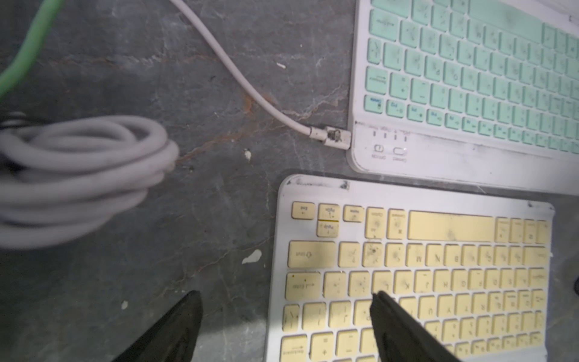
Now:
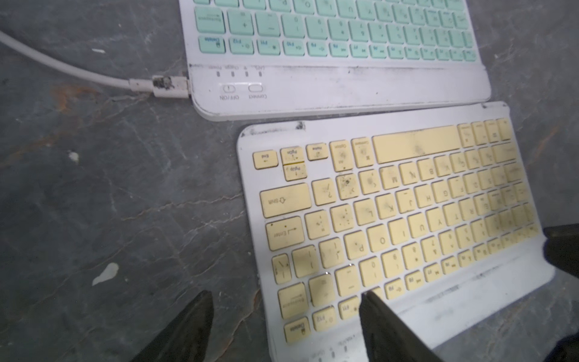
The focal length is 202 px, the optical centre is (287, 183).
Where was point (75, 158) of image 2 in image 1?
[248, 157]
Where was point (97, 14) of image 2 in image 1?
[287, 31]
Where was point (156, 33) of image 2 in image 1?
[326, 59]
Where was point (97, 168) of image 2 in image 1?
[262, 169]
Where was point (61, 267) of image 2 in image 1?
[224, 242]
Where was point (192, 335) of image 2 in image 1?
on the gripper
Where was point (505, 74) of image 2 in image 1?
out of view
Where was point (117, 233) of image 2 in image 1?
[265, 227]
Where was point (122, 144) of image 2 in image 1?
[283, 153]
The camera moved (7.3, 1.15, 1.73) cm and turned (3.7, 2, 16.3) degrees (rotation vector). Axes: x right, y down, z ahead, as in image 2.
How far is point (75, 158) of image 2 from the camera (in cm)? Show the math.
Match in image 1: (248, 157)
Lens distortion: small
With the camera's turn undone = (248, 157) rotated by (-3.7, -2, -16.3) degrees = (237, 183)
Parallax in x = 237 − 75 = 162 px
Pixels from centre = 237 − 287 = -50 px
Depth = (focal length × move right − pixels from centre × move ahead) / parallax = (202 × 7.3 − (-50) × 1.73) / 162 = (1474.6 − (-86.5)) / 162 = 1561.1 / 162 = 9.6 cm
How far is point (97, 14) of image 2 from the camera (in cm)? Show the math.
Match in image 1: (287, 31)
Lens distortion: small, but non-square pixels can throw off triangulation
Depth ≈ 10.6 cm
